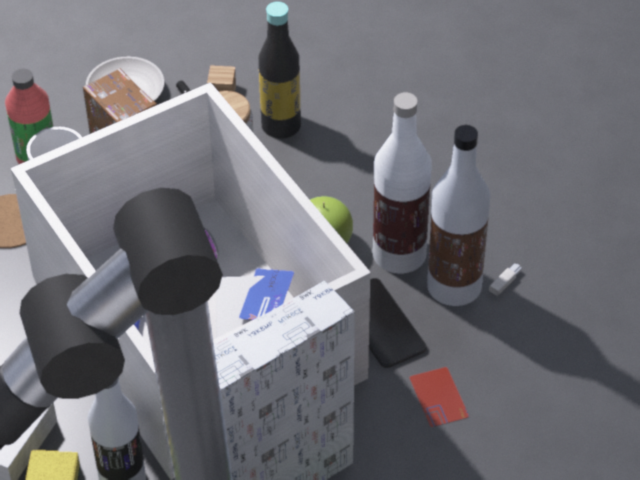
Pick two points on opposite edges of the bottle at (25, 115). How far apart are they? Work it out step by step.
Real size ≈ 6.1 cm
Edges: (8, 119), (50, 110)
Apparent size = sqrt((50 - 8)^2 + (119 - 110)^2) = 43 px
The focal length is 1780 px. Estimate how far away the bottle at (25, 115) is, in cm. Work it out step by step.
Depth = focal length * real size / apparent size = 1780 * 6.1 / 43 = 252.5 cm
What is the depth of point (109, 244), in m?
2.514
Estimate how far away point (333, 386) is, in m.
2.124
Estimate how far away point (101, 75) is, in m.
2.735
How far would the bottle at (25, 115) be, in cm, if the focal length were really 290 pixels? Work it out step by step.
Depth = focal length * real size / apparent size = 290 * 6.1 / 43 = 41.1 cm
